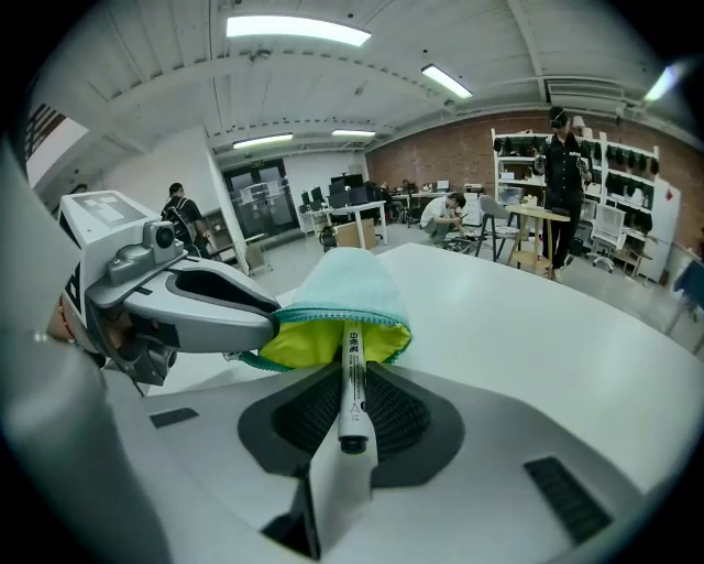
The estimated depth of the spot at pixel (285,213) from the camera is 4.92 m.
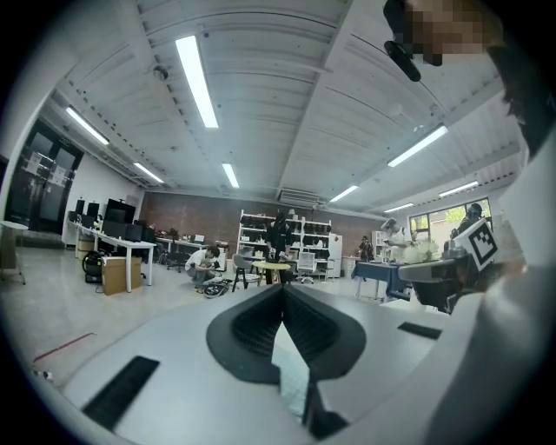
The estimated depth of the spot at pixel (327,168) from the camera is 2.91 m.
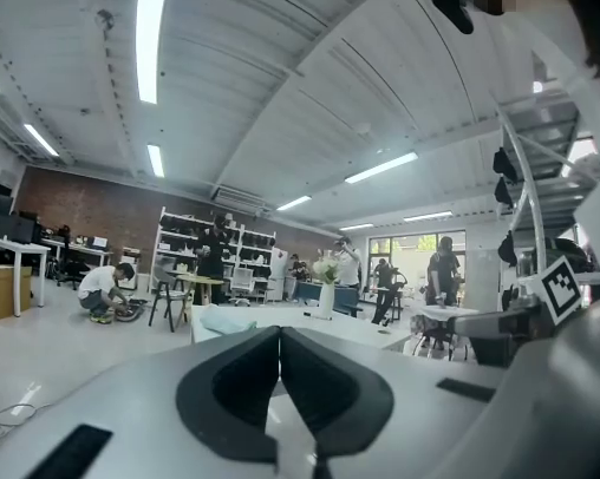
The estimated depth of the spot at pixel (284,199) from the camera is 4.95 m.
